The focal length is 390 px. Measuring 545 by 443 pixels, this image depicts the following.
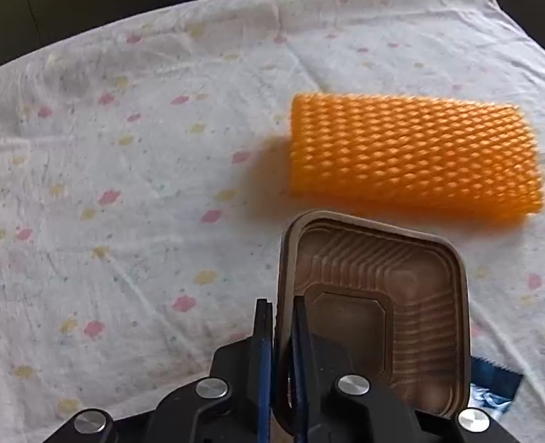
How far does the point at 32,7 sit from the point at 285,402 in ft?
4.510

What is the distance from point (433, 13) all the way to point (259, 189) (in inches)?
10.27

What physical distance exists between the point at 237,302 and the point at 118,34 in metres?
0.188

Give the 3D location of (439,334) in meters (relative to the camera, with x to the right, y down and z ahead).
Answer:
(0.056, 0.038, 0.117)

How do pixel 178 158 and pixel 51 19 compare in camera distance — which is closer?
pixel 178 158

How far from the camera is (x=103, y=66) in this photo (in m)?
0.212

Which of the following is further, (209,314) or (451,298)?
(209,314)

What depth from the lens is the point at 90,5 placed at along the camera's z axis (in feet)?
3.508

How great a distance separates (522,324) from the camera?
5.88 inches

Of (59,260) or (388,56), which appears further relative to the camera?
(388,56)

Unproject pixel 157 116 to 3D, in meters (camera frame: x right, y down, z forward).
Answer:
(-0.066, -0.060, 0.210)

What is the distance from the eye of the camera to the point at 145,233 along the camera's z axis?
0.169m

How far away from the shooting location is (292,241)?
0.371ft

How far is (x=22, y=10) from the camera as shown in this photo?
3.027 ft

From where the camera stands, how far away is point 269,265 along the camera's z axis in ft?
0.535

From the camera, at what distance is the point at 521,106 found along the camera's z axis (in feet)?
0.776

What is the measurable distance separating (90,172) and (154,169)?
0.036 m
